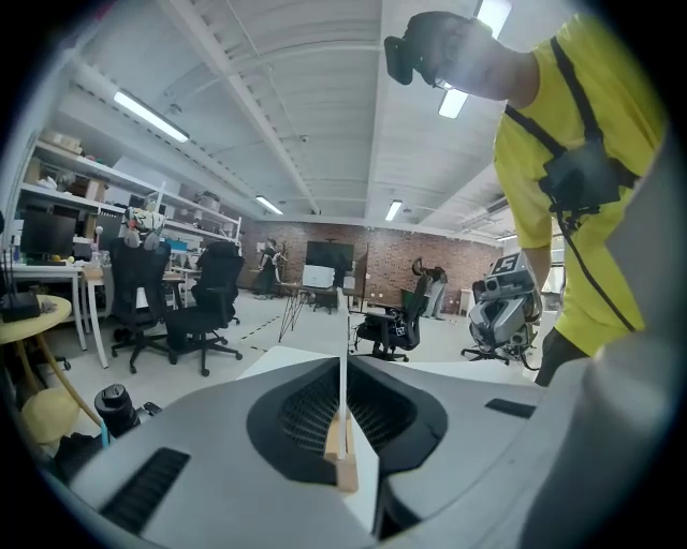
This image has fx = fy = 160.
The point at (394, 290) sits 4.8 metres from the camera.
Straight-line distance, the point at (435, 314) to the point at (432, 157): 3.8 metres.
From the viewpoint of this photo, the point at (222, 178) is 2.7 metres away.
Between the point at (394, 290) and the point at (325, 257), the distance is 2.3 metres.
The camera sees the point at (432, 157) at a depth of 2.1 metres.
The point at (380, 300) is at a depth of 4.8 metres.
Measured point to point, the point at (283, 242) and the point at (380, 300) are 3.5 metres apart.
